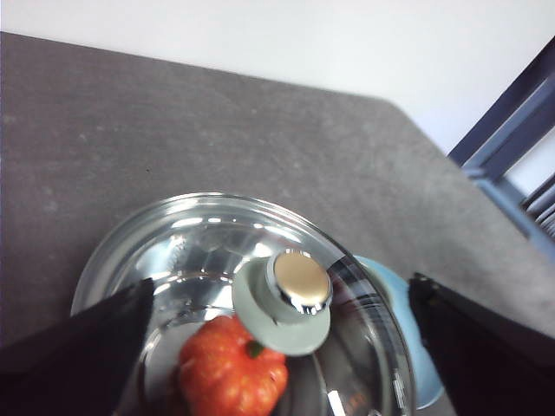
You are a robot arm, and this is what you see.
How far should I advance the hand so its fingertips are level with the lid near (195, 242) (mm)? About 184 millimetres along the axis.
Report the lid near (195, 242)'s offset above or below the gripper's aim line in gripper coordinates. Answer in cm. You'd move 7.0 centimetres down.
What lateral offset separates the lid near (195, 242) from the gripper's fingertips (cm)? It's 7.4 centimetres left.
